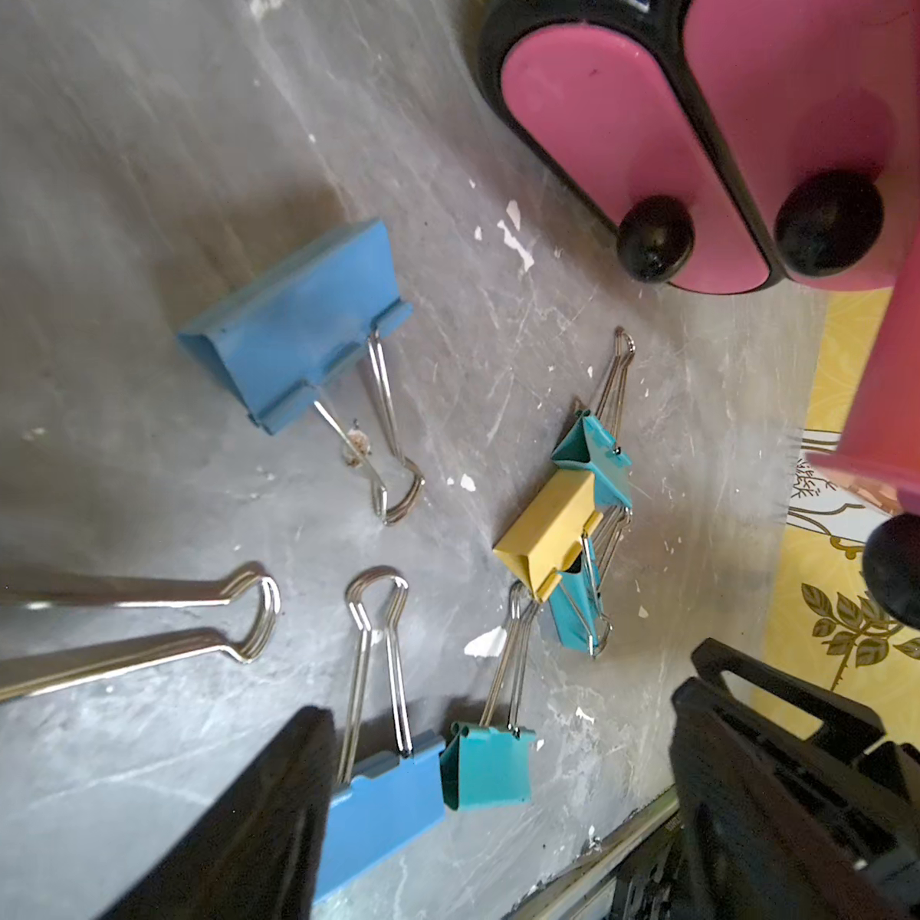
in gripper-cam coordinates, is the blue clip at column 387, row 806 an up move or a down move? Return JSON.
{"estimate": "down"}
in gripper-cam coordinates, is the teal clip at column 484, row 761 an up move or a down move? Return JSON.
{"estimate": "down"}
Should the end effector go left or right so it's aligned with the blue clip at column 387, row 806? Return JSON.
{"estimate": "left"}
